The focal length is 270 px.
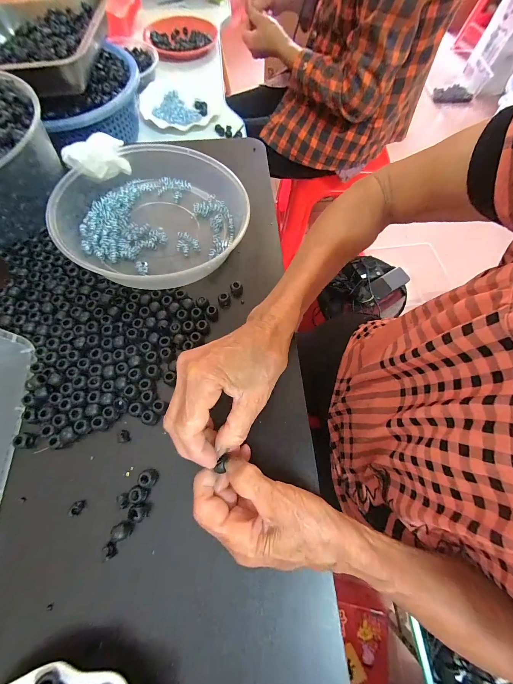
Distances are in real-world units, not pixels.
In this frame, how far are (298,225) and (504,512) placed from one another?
3.187ft

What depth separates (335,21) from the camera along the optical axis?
60.3 centimetres

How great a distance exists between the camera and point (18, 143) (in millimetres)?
295

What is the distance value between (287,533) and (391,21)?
798 millimetres

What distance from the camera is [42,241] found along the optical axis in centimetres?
35.0

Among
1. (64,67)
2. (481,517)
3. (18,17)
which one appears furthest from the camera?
(18,17)

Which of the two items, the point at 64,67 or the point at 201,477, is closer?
the point at 201,477

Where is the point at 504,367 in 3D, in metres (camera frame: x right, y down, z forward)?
(0.164, 0.017, 0.179)

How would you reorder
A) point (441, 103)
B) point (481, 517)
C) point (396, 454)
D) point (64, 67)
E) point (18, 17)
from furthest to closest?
1. point (441, 103)
2. point (18, 17)
3. point (64, 67)
4. point (396, 454)
5. point (481, 517)

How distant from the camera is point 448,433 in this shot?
0.206 meters

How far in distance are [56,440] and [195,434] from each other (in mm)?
168

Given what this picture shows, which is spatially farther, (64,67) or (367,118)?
(367,118)

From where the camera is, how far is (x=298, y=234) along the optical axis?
1011mm

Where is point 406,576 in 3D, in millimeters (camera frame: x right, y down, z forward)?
(118, 184, 211)

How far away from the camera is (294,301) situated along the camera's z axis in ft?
0.759

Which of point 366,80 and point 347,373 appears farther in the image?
point 366,80

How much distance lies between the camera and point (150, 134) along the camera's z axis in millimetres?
612

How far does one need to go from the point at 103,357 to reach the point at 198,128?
586 mm

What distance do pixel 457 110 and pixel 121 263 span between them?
2.550 m

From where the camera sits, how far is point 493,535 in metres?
0.175

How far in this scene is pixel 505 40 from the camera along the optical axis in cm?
159.5

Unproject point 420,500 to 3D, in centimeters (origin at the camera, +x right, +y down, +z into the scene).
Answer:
(14.6, 14.1, 24.1)

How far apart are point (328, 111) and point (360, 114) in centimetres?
10.2
